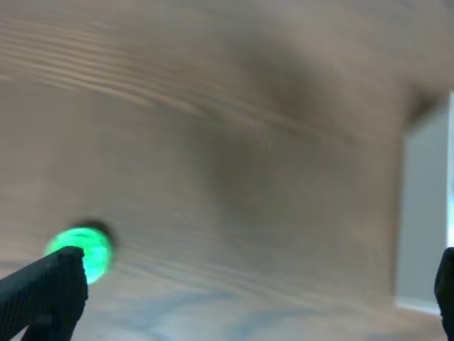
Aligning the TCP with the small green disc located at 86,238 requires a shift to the left.
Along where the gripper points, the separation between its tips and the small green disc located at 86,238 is 19.4 centimetres.
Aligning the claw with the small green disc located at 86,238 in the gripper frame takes 15.8 centimetres left and 16.2 centimetres down.
